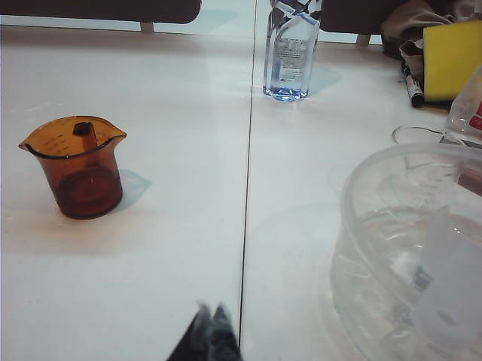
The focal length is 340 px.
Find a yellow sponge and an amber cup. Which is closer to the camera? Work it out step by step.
Yellow sponge: pixel (450, 59), depth: about 42.2 cm
Amber cup: pixel (75, 165), depth: about 23.8 cm
Comparison: 23.8 < 42.2
Answer: amber cup
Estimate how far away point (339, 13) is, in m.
0.59
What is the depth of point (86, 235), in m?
0.26
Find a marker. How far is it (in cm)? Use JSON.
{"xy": [414, 86], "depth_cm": 45.0}
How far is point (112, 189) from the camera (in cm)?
27.0
